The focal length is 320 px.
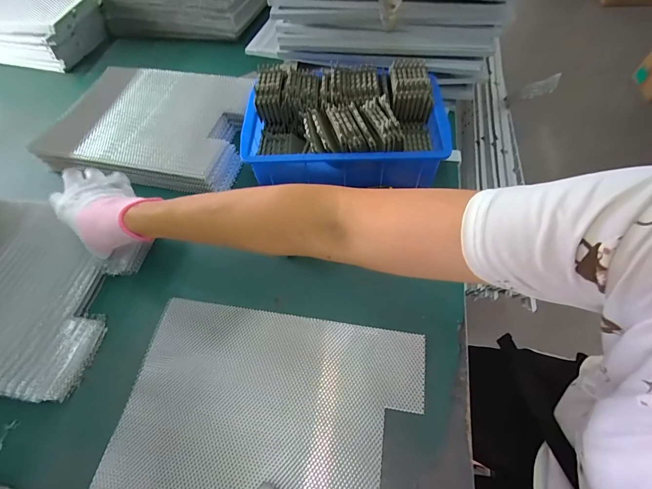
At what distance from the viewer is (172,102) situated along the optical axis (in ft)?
1.91

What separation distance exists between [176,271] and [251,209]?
8.90 inches

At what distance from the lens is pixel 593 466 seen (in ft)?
0.84

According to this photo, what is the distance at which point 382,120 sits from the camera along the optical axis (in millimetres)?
443

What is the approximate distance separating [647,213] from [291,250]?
0.25m

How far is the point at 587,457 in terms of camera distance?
26.4cm

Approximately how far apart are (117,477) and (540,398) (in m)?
0.53

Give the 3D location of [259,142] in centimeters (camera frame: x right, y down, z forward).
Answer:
(-10.4, -16.1, 51.0)

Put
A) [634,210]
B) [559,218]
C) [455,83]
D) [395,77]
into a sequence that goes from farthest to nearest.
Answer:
[455,83] → [395,77] → [559,218] → [634,210]

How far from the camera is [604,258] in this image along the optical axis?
0.574ft

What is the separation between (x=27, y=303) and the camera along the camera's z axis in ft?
1.34

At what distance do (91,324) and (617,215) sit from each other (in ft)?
1.70

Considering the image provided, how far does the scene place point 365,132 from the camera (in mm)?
438

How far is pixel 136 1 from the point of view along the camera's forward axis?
727 mm

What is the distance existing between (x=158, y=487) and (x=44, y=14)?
108.2cm

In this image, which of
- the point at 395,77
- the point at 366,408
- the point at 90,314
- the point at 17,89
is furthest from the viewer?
the point at 17,89

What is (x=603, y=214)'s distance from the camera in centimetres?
17.6

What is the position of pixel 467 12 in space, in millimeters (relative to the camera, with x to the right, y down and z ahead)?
(197, -322, 450)

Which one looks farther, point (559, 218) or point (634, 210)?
point (559, 218)

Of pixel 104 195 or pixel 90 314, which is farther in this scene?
pixel 90 314

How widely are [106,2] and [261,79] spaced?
552 mm

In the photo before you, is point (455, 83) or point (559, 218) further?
point (455, 83)

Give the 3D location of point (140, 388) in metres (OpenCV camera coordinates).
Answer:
(-0.216, 0.168, 0.377)
